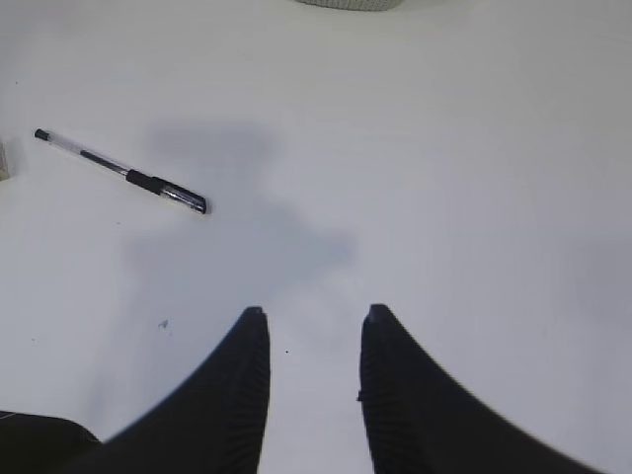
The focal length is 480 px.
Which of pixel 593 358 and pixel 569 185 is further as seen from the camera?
pixel 569 185

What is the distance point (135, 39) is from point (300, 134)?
0.168m

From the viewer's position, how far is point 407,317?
37.9 centimetres

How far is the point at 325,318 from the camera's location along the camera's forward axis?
375 millimetres

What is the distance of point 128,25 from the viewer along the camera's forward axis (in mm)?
430

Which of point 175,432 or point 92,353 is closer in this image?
point 175,432

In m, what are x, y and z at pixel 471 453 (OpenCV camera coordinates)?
(0.020, 0.030, 0.062)

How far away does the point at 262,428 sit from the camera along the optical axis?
0.106 m

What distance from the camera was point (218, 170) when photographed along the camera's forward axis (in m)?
0.401

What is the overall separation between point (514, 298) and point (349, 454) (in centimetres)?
17.6

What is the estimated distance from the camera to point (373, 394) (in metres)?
0.102

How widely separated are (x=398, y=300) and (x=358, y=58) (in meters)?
0.218

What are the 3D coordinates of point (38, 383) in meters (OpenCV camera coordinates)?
(-0.200, 0.118, 0.350)

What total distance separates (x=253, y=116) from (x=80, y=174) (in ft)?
0.481

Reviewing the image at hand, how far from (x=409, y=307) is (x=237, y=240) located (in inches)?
5.74

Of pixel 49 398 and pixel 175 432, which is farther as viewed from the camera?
pixel 49 398

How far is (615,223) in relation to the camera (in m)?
0.412

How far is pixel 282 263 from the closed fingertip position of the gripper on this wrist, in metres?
0.264

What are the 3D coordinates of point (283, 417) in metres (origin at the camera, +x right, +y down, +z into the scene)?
(-0.024, 0.145, 0.355)

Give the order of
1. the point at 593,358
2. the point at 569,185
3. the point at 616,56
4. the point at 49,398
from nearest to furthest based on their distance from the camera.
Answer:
the point at 49,398
the point at 593,358
the point at 569,185
the point at 616,56

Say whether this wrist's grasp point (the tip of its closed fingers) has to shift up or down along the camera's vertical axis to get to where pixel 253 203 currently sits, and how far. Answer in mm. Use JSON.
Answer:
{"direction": "up", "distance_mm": 37}

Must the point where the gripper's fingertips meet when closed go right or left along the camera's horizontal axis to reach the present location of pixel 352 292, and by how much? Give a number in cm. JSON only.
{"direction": "right", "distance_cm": 2.8}

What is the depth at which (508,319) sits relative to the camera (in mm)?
385

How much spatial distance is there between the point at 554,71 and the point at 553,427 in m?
0.305

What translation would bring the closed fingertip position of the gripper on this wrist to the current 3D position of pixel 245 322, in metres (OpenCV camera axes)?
(-0.015, -0.002, -0.013)

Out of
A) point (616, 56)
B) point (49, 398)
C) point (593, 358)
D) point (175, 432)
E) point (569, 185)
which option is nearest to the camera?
point (175, 432)

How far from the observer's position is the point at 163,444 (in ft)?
0.214
